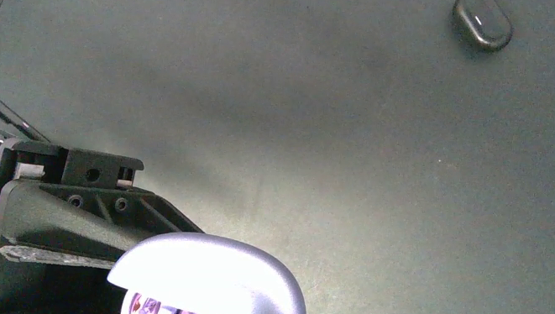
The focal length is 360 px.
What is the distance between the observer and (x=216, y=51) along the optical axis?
43.5 cm

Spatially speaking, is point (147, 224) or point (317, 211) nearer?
point (147, 224)

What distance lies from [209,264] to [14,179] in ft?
0.329

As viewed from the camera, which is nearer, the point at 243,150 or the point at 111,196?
the point at 111,196

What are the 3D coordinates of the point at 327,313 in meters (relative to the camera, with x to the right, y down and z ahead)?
(0.052, 0.166, 0.394)

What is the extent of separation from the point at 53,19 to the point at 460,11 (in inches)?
20.42

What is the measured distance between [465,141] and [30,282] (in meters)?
0.373

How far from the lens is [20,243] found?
0.130 meters

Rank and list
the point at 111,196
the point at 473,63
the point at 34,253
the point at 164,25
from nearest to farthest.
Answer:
the point at 34,253, the point at 111,196, the point at 473,63, the point at 164,25

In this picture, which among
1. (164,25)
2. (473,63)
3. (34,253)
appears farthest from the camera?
(164,25)

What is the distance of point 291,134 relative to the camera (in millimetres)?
410

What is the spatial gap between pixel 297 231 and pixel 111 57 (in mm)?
328

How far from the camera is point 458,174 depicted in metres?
0.371

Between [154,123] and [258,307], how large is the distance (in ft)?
1.255

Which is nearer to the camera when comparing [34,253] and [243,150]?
[34,253]

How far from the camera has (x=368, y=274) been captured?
0.387 m

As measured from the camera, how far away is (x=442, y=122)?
1.233ft

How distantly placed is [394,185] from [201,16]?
30.2 centimetres

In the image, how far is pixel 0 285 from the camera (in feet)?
0.428

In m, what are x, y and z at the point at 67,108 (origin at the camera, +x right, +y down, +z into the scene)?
(-0.284, -0.065, 0.479)

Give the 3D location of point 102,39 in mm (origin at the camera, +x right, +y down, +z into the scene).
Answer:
(-235, -157, 472)

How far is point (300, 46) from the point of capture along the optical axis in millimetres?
412

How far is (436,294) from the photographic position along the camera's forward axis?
37.1 cm
